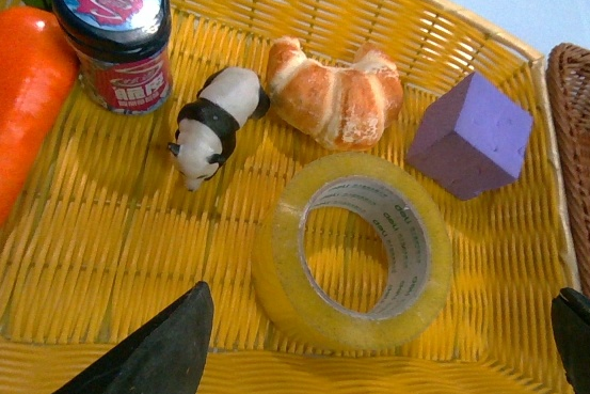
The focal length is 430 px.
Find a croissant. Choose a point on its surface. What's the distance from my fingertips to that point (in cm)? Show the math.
Where the fingertips would meet: at (378, 300), depth ≈ 10.2 cm
Croissant: at (336, 98), depth ≈ 26.5 cm
Ahead = object depth - fingertip depth = 26.5 - 10.2 = 16.3 cm
Right of the fingertips ≈ -1.1 cm
Down from the fingertips ≈ -9.1 cm
Straight-line distance = √(ahead² + right² + down²) = √(16.3² + (-1.1)² + (-9.1)²) = 18.7 cm
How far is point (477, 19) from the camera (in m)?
0.329
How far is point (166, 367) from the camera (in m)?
0.078
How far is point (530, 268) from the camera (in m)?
0.304
